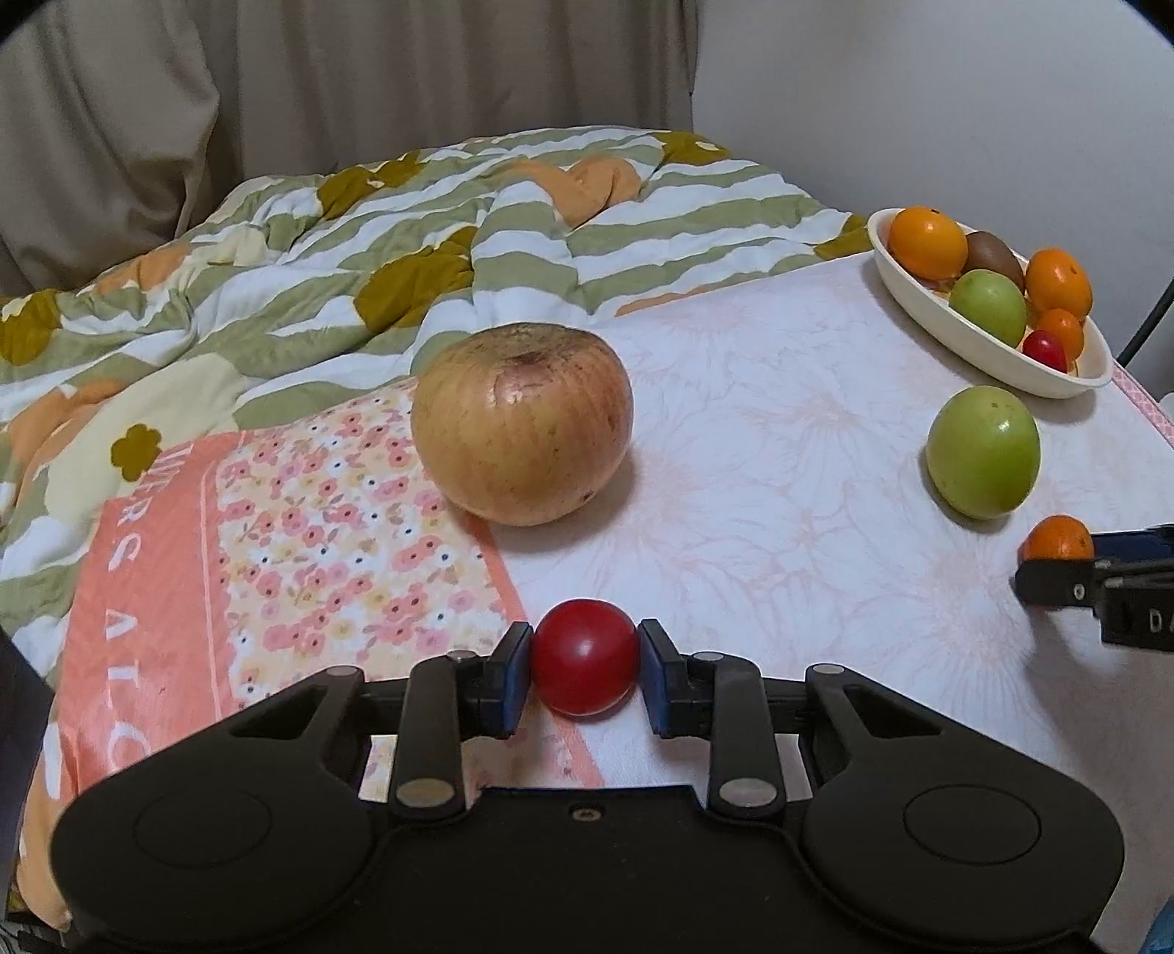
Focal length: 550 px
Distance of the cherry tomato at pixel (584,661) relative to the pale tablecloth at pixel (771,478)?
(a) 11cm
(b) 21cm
(a)
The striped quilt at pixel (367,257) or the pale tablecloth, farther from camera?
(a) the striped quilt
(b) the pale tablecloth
(a)
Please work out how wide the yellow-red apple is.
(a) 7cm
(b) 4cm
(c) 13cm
(a)
